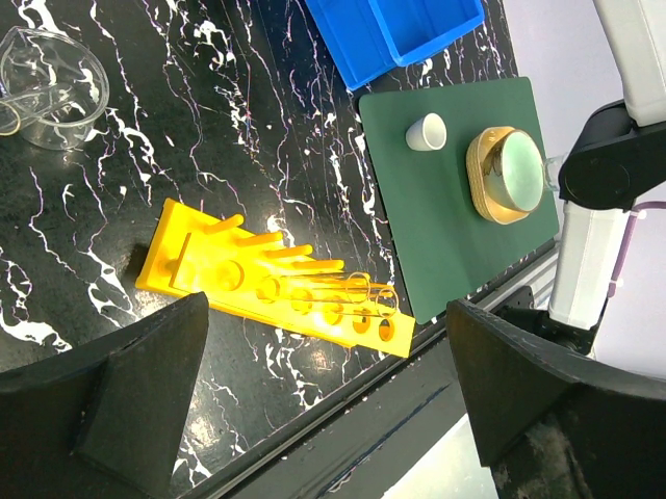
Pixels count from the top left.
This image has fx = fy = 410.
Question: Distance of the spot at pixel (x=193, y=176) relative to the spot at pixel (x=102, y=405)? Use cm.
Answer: It's about 31.0 cm.

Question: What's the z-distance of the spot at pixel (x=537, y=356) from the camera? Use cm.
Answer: Maybe 9.1 cm.

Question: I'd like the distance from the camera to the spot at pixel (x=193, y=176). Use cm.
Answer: Maybe 36.1 cm.

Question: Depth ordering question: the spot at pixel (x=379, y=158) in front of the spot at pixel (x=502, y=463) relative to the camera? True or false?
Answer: false

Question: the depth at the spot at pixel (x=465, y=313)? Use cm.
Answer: The depth is 13.2 cm.

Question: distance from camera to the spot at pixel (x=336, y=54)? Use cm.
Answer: Around 44.6 cm.

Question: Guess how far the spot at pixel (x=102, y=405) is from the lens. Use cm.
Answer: The camera is 7.9 cm from the spot at pixel (x=102, y=405).

